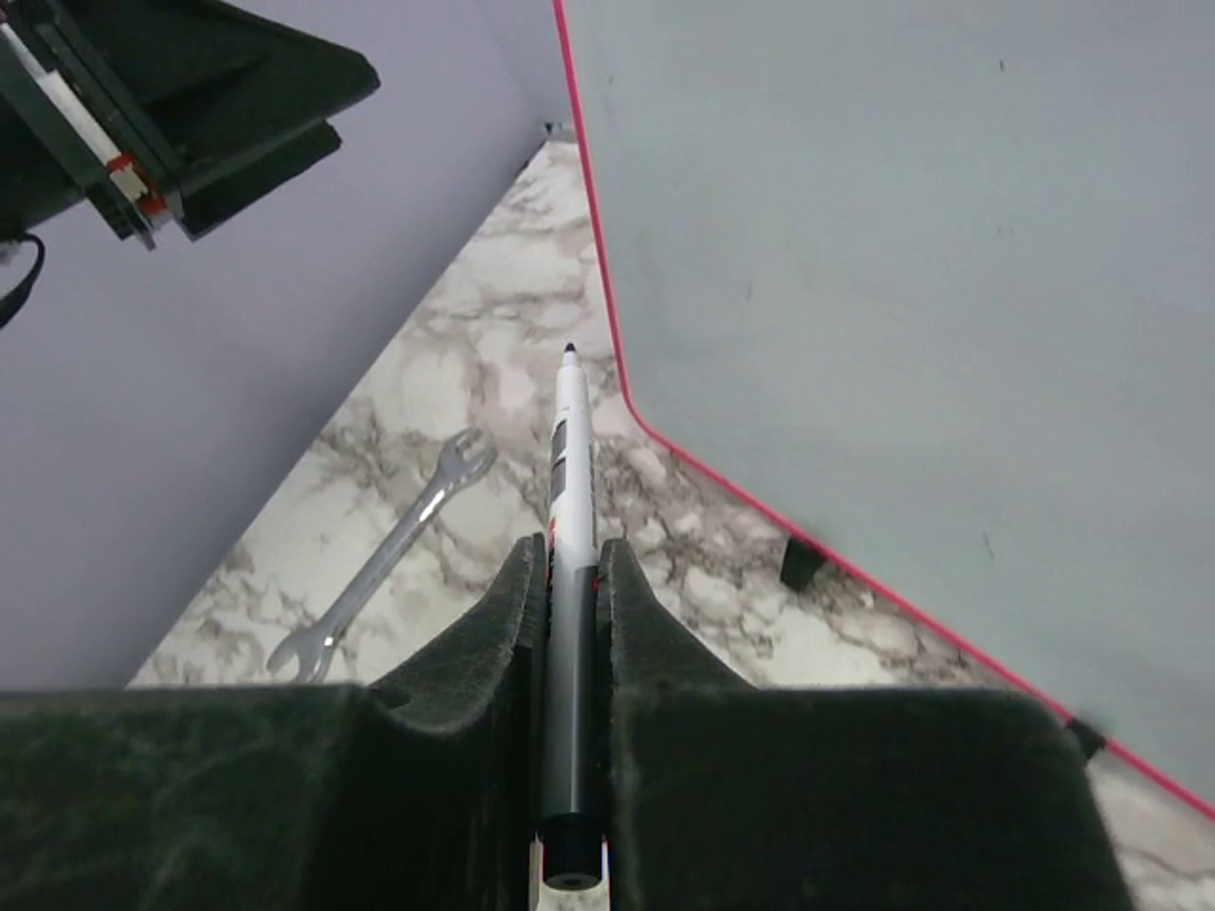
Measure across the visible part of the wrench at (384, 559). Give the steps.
Real span ≈ 19.8 cm
Opposite edges: (298, 664), (483, 440)
Span in pixels = √((483 - 298)² + (664 - 440)²) = 291 px
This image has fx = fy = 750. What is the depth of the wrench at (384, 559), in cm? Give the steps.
Depth = focal length · real span / span in pixels = 750 · 19.8 / 291 = 51.0 cm
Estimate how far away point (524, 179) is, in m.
0.705
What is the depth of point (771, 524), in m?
0.423
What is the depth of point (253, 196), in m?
0.324
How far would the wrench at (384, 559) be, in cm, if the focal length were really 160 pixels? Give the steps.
Depth = focal length · real span / span in pixels = 160 · 19.8 / 291 = 10.9 cm
